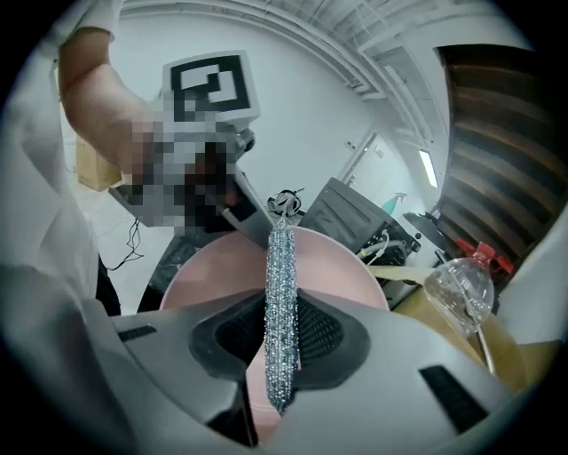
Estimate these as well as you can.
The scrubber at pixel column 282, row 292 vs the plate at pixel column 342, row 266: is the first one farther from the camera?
No

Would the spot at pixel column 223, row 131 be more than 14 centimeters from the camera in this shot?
No

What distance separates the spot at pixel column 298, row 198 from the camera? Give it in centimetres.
200.2

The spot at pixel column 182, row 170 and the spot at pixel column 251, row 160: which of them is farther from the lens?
spot at pixel column 251, row 160

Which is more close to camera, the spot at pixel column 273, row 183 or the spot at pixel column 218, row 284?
spot at pixel column 218, row 284

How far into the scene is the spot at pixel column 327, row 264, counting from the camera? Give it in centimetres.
15.8

